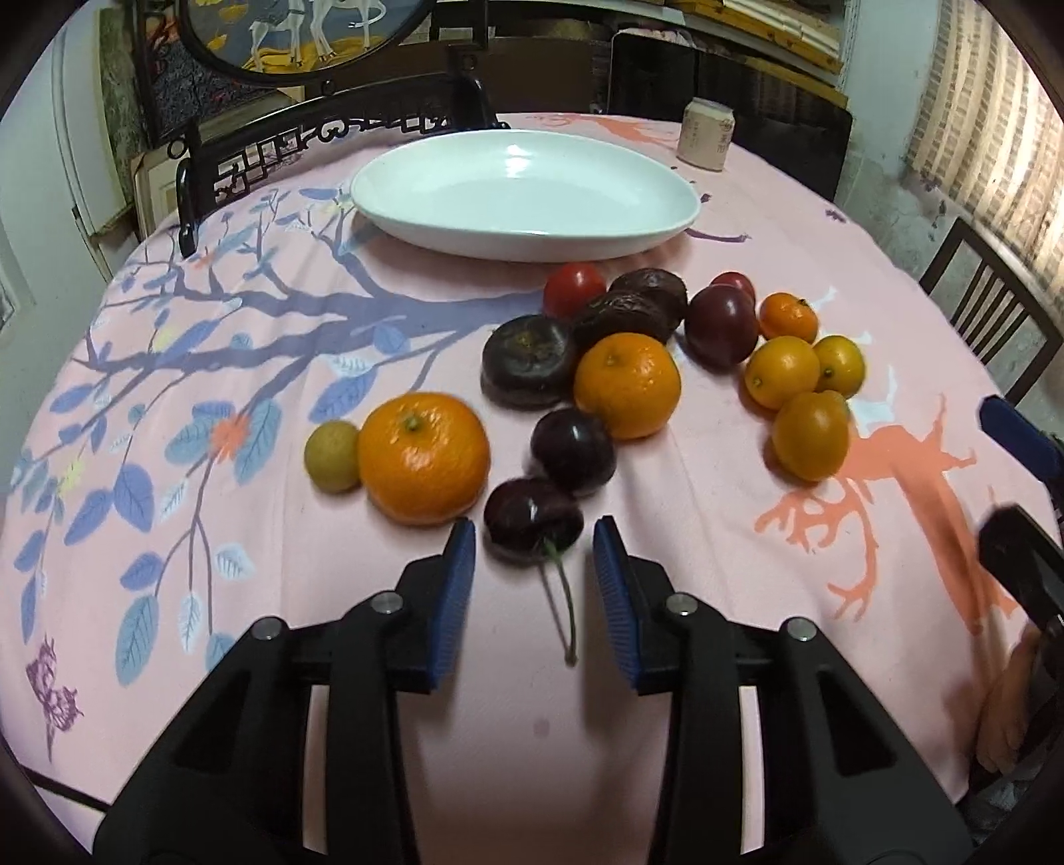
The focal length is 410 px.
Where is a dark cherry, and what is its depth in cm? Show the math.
Position in the image: (532, 521)
Edges: (485, 527), (580, 511)
Apparent span = √((580 - 485)² + (527 - 511)²) = 96 px
Physical span ≈ 2.9 cm
Distance = focal length · physical span / apparent span = 410 · 2.9 / 96 = 12.4 cm
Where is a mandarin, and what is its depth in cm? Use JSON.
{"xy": [424, 456], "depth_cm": 11.8}
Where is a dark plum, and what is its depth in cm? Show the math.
Position in the image: (574, 450)
Edges: (548, 413), (600, 486)
Apparent span = √((600 - 548)² + (486 - 413)²) = 90 px
Physical span ≈ 3.0 cm
Distance = focal length · physical span / apparent span = 410 · 3.0 / 90 = 13.7 cm
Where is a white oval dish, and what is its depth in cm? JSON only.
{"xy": [525, 193], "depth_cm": 29.1}
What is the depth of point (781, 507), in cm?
14.5
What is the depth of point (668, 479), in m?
0.15
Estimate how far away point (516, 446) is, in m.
0.16
